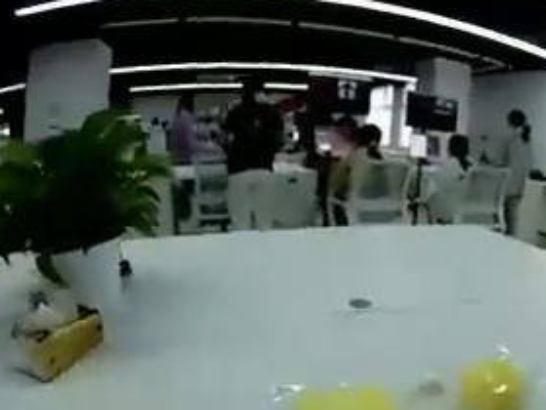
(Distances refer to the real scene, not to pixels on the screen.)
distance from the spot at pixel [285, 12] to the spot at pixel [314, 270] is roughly 518 centimetres
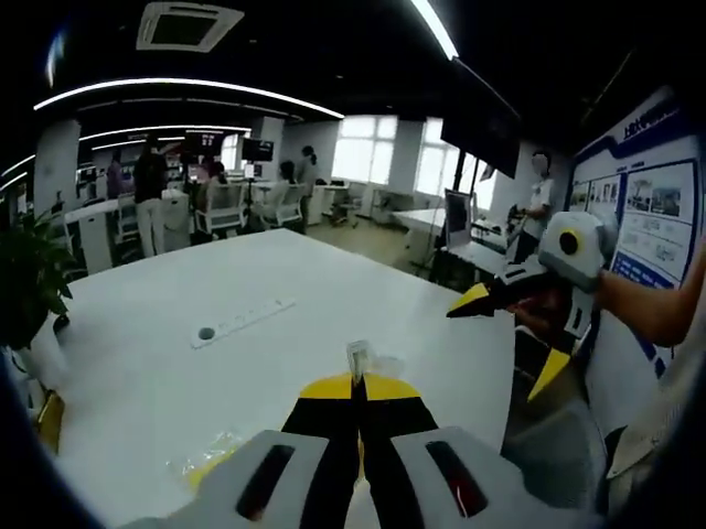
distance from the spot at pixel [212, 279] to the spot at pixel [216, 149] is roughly 304 centimetres
